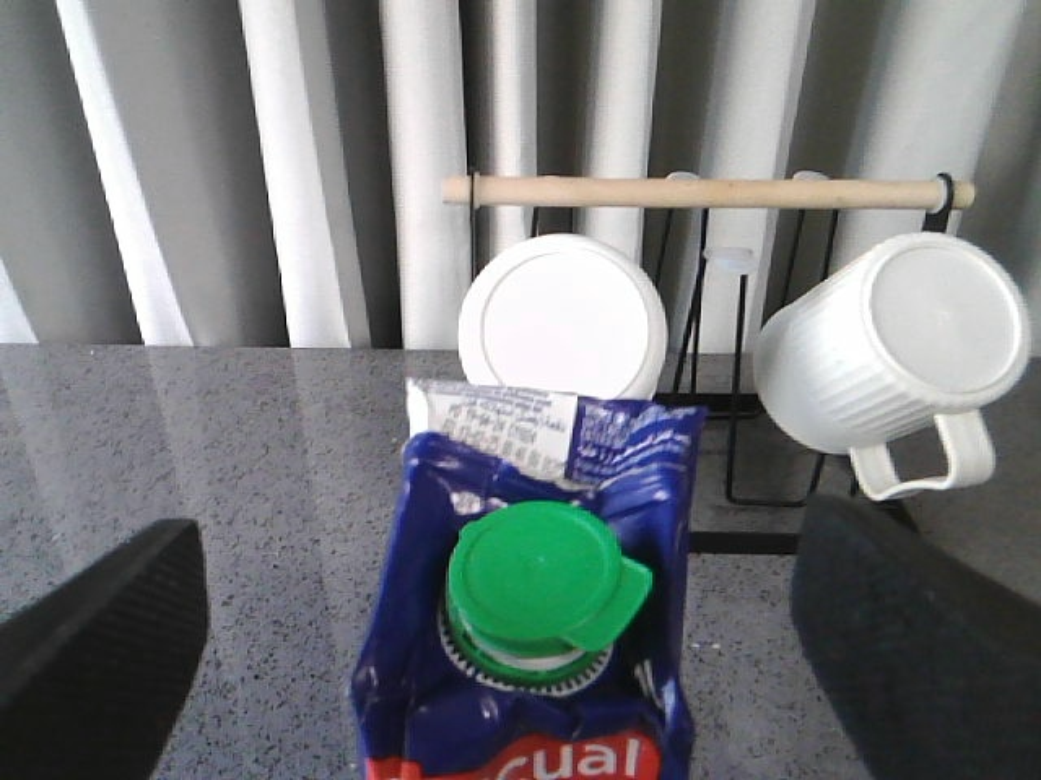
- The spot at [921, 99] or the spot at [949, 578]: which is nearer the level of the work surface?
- Of the spot at [921, 99] and the spot at [949, 578], the spot at [921, 99] is lower.
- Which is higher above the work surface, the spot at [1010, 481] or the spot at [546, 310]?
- Of the spot at [1010, 481] and the spot at [546, 310], the spot at [546, 310] is higher.
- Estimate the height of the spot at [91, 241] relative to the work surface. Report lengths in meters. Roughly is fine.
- Measured up from the work surface, the spot at [91, 241] is at 0.07 m.
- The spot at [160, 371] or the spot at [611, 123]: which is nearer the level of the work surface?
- Of the spot at [160, 371] and the spot at [611, 123], the spot at [160, 371] is lower.
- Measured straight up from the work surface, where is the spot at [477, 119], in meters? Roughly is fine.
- The spot at [477, 119] is 0.16 m above the work surface.
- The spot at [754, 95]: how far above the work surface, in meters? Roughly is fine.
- Relative to the work surface, the height of the spot at [754, 95] is 0.18 m.
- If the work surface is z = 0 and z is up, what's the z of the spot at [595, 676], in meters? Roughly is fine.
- Relative to the work surface, the height of the spot at [595, 676] is 0.18 m.
